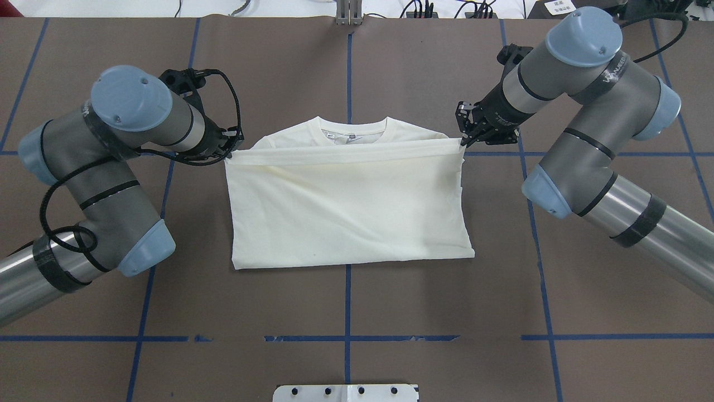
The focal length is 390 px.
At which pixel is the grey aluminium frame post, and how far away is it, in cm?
(348, 12), 98.9 cm
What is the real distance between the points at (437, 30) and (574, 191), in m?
0.672
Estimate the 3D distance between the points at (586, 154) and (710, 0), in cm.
114.0
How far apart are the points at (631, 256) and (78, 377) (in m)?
1.119
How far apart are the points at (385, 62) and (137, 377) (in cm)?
87.4
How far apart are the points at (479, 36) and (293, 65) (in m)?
0.492
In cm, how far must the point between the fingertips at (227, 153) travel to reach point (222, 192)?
11.2
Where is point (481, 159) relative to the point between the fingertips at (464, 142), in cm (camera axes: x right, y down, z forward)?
6.9, 2.4, 11.1
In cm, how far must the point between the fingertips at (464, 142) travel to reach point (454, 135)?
14.0
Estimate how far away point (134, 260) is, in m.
0.490
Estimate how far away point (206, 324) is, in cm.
76.3
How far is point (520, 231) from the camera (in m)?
0.834
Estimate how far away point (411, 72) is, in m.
0.979
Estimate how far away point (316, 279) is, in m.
0.795
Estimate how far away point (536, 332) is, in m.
0.764
